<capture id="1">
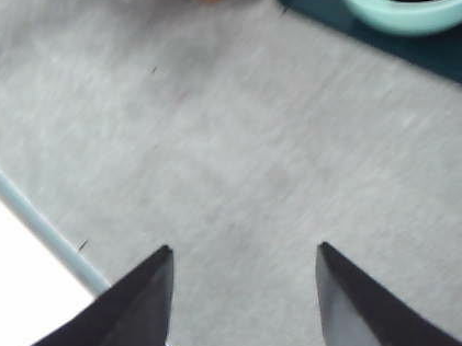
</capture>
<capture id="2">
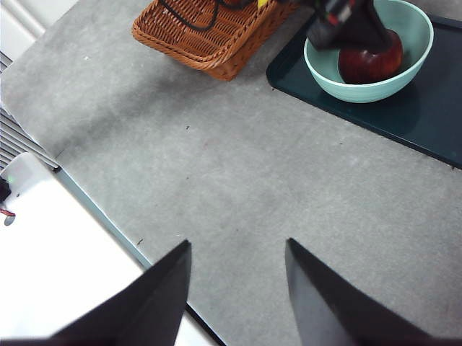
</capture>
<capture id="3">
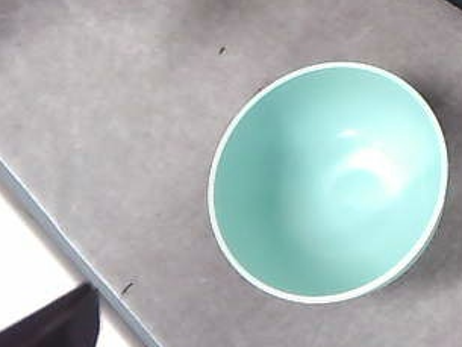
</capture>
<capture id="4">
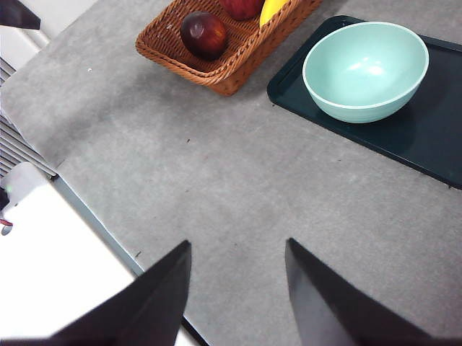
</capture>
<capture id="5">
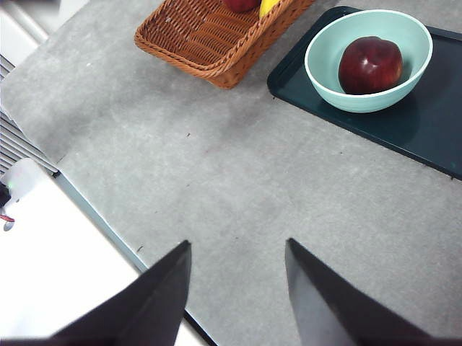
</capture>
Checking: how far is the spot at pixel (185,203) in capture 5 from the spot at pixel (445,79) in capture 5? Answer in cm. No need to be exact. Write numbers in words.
Thirty-two centimetres.
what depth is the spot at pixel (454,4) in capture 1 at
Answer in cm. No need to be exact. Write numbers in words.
Twenty-nine centimetres.
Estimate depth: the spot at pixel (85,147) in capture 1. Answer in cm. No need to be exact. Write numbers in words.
Forty-two centimetres.
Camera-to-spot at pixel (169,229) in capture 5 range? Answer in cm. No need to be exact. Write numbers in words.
Thirty-seven centimetres.
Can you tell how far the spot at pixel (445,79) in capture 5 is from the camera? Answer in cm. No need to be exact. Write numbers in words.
Thirty-five centimetres.
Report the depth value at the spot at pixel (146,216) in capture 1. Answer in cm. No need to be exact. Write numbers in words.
Thirty-seven centimetres.
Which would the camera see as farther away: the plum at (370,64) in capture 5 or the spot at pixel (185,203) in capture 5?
The spot at pixel (185,203) in capture 5.
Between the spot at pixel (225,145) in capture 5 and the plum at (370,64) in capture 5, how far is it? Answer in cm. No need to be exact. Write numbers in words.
Eighteen centimetres.
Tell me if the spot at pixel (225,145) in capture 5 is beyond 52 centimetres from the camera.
No.
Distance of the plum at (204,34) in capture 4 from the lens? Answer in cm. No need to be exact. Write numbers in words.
Forty-five centimetres.
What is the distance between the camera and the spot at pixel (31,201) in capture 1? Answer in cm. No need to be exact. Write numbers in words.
Forty-one centimetres.
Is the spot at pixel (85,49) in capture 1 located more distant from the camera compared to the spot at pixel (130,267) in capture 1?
Yes.
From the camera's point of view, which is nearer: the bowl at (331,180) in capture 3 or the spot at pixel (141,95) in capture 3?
The bowl at (331,180) in capture 3.
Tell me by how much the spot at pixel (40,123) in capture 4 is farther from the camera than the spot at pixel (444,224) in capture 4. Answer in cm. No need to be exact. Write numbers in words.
Twenty-eight centimetres.
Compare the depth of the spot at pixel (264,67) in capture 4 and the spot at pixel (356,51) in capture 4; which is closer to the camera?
The spot at pixel (356,51) in capture 4.
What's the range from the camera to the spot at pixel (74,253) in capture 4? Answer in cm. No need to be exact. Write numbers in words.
Forty centimetres.
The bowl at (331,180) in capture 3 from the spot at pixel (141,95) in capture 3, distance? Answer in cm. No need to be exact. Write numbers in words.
Fifteen centimetres.
